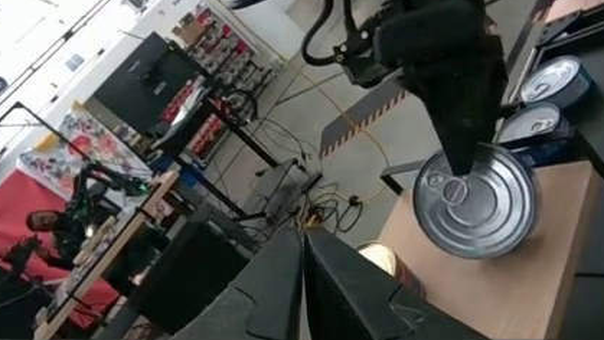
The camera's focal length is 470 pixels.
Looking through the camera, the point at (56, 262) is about 10.1 feet away.
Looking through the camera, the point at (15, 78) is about 12.3 feet away.
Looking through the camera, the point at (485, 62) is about 1.0 feet away.
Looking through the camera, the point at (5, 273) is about 11.4 feet away.
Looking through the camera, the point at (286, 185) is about 11.7 feet away.
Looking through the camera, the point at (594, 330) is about 1.4 feet away.
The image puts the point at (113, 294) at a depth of 10.7 feet.
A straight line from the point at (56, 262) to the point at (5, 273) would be 2.6 feet long.
